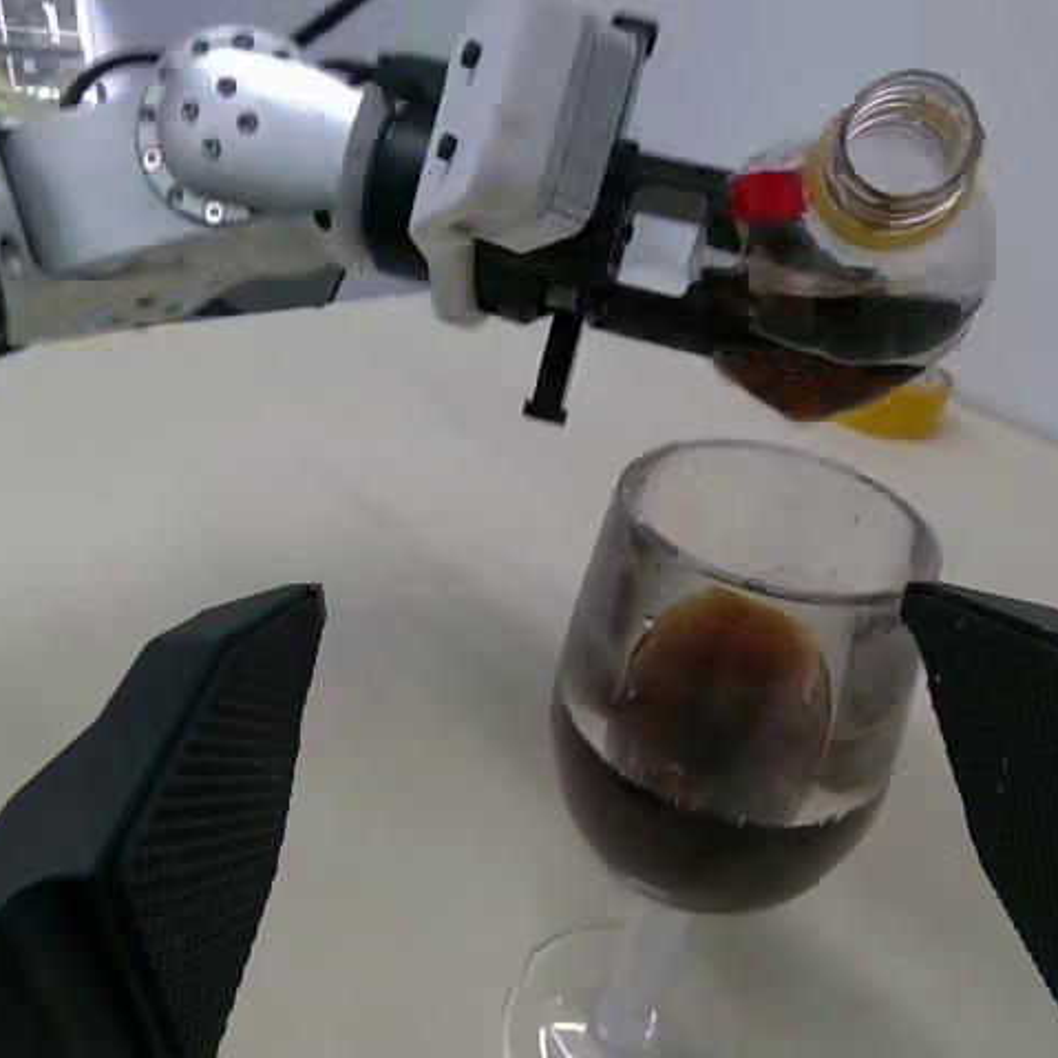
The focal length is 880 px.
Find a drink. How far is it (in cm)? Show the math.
Pixel: (705, 818)
Edge pixels: (562, 791), (832, 865)
Size in the image = sqrt((832 - 562)^2 + (865 - 791)^2) = 280 px
True size: about 5.5 cm
Depth = focal length * true size / size in the image = 880 * 5.5 / 280 = 17.3 cm
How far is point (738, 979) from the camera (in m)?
0.264
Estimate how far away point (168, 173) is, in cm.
23.0
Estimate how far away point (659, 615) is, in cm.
15.7
